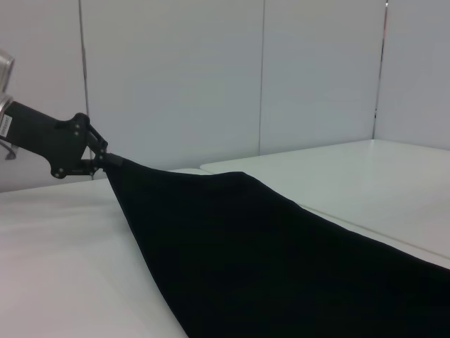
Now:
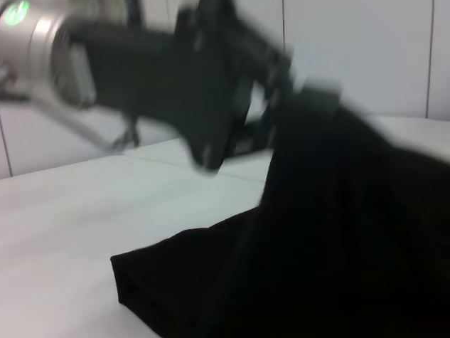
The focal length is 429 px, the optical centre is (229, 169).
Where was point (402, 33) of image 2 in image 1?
out of view
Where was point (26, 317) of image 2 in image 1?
out of view
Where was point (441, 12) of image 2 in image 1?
out of view
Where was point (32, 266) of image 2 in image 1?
[98, 286]
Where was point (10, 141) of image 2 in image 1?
hidden
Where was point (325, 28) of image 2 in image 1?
[429, 54]
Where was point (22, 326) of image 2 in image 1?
out of view
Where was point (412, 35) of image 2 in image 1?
out of view
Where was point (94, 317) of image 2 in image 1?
out of view
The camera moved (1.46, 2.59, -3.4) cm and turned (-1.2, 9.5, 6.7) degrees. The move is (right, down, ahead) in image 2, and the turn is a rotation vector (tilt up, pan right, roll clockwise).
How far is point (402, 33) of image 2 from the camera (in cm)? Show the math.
Match in image 1: out of view, so can't triangulate
Depth ≈ 104.3 cm
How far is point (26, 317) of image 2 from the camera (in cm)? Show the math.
Match in image 1: out of view, so can't triangulate
Depth ≈ 33.3 cm
